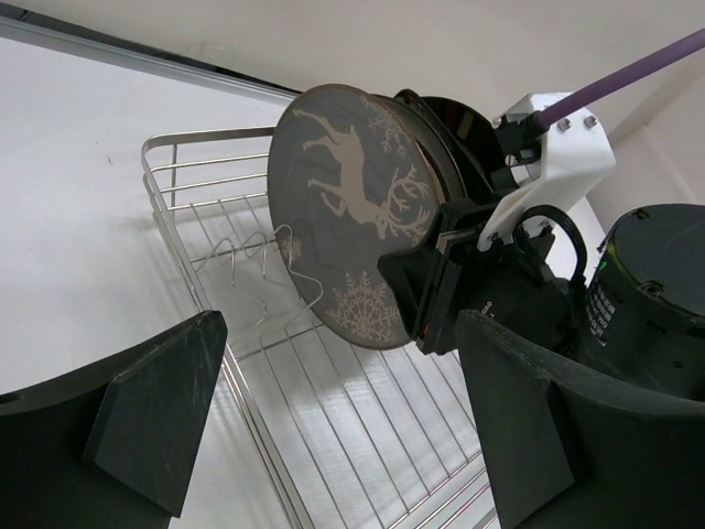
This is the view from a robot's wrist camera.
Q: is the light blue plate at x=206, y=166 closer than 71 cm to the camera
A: I can't find the light blue plate in this picture.
Q: Point to a grey plate, then give the depth in centimetres.
A: x=343, y=211, 35 cm
